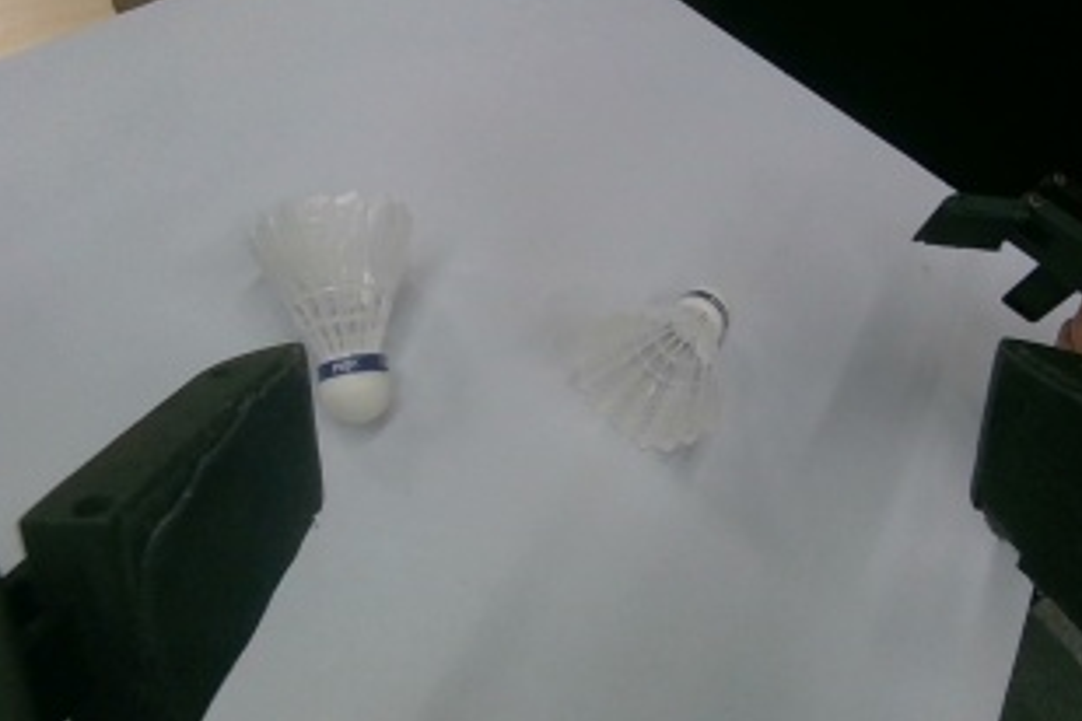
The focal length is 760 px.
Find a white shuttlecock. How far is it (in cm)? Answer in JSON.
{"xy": [330, 243], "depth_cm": 27.4}
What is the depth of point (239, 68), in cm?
36.3
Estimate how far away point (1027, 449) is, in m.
0.08
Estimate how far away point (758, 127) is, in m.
0.46
